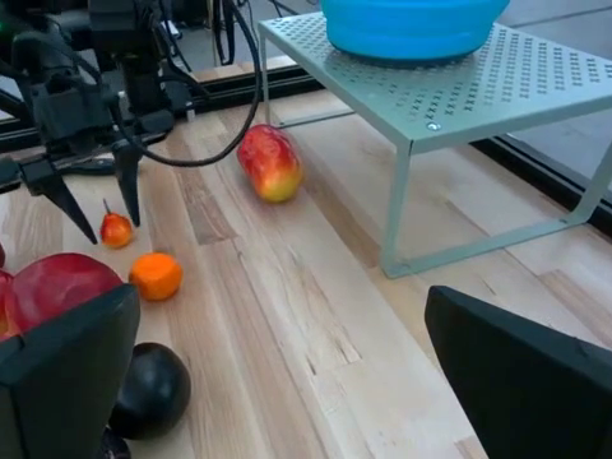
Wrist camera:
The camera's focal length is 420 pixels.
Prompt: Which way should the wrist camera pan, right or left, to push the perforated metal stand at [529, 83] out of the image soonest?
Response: Left

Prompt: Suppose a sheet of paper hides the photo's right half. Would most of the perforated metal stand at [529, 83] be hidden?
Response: Yes

